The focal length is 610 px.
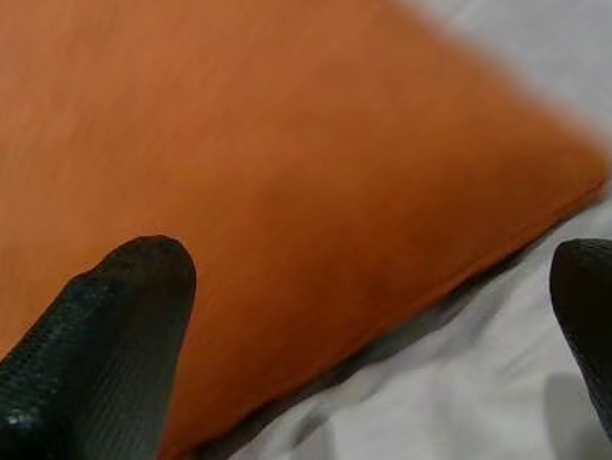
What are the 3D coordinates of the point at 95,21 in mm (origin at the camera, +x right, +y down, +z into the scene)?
(-78, -77, 228)

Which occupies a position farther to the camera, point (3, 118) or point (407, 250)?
point (3, 118)

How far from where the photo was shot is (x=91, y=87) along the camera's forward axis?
0.213 metres

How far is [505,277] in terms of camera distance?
213mm

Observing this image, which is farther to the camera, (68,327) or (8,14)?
(8,14)

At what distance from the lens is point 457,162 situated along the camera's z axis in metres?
0.188

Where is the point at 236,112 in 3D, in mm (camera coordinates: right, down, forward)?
(-21, -36, 188)

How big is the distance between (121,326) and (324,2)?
0.542ft

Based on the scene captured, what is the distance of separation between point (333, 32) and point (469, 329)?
11.1cm

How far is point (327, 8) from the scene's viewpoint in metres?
0.206

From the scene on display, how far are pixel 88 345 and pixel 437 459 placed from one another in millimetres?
157

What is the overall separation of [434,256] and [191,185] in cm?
7.7

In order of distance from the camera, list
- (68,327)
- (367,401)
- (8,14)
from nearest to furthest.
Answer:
(68,327) → (367,401) → (8,14)

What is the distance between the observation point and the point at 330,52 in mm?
195

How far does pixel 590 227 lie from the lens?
205 millimetres

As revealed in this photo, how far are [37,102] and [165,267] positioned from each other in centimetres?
15.9

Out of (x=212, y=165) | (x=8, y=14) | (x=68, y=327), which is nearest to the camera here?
(x=68, y=327)

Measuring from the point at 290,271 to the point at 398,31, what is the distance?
9.1cm

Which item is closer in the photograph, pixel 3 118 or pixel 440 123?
pixel 440 123

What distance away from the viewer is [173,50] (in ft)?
0.680

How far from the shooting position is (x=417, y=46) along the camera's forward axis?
20.2cm

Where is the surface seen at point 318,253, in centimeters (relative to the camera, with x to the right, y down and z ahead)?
(0.3, 0.7, 18.0)

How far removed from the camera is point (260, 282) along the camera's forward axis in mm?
177
